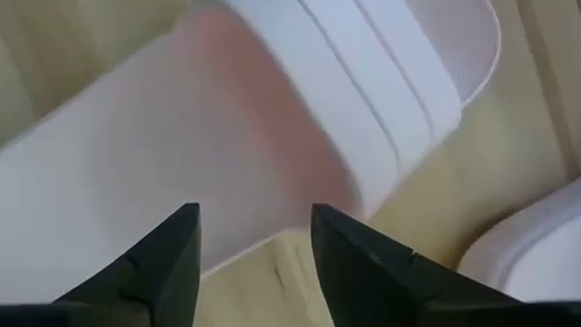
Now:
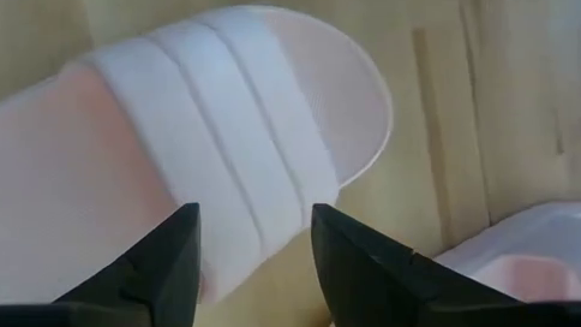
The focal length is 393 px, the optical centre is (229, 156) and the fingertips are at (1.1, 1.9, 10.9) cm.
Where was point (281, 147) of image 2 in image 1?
[404, 69]
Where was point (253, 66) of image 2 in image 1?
out of view
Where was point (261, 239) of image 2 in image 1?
[397, 159]
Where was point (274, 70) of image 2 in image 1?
out of view
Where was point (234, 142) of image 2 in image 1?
[360, 66]
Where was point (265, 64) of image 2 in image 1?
out of view
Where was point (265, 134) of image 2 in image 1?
[387, 57]
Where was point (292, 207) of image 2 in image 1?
[422, 127]
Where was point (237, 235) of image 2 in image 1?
[375, 155]
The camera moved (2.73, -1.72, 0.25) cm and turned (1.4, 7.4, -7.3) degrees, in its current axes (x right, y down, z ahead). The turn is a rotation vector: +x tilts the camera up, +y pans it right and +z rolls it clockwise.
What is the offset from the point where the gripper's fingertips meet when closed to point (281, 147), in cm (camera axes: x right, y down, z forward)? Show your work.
In image 1: (404, 69)
Lens distortion: small
Corrected for the turn = (404, 69) rotated by (-1.4, -7.4, 7.3) degrees = (354, 102)
Shift in x = 354 - 281 = 73 px
Pixels from centre = 354 - 229 = 125 px
Depth = (focal length · move right - pixels from centre · move ahead) / shift = (393 · 2.73 - 125 · 0.25) / 73 = (1072.89 - 31.25) / 73 = 1041.64 / 73 = 14.3 cm
Right of the camera = (x - centre x) · depth / focal length = (281 - 229) · 14.3 / 393 = 1.9 cm
Down from the camera = (y - centre y) · depth / focal length = (147 - 156) · 14.3 / 393 = -0.3 cm
From the fingertips = (right, down, depth) - fingertips = (1.9, -0.3, 14.3) - (1.1, 1.9, 10.9) = (0.8, -2.2, 3.4) cm
Between the fingers? no
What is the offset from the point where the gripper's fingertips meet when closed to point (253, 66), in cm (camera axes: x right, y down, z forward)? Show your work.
In image 1: out of view, so can't triangulate
Depth ≈ 13.8 cm
Right of the camera = (x - centre x) · depth / focal length = (253 - 229) · 13.8 / 393 = 0.8 cm
Down from the camera = (y - centre y) · depth / focal length = (66 - 156) · 13.8 / 393 = -3.2 cm
From the fingertips = (right, down, depth) - fingertips = (0.8, -3.2, 13.8) - (1.1, 1.9, 10.9) = (-0.3, -5.1, 2.9) cm
Between the fingers? no
